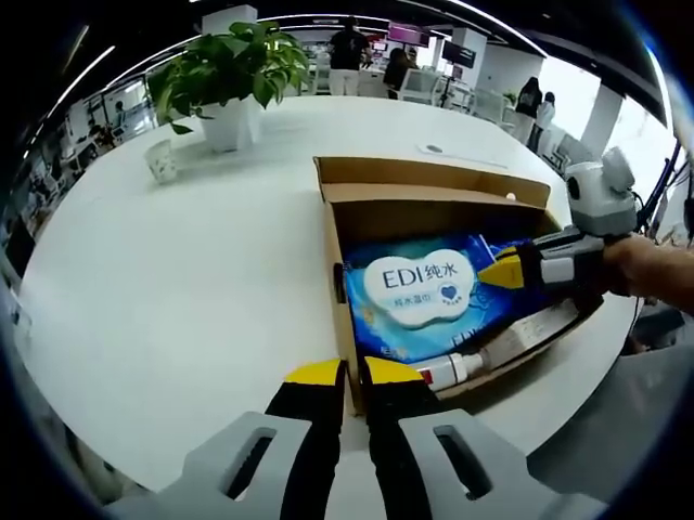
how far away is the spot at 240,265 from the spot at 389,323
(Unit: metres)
about 0.176 m

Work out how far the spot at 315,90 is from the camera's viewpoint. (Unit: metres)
about 2.394 m

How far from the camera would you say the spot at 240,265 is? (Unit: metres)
about 0.241 m

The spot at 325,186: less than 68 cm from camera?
yes

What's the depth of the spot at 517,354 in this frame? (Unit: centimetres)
about 14.2 cm

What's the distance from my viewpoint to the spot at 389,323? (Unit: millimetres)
about 186 mm

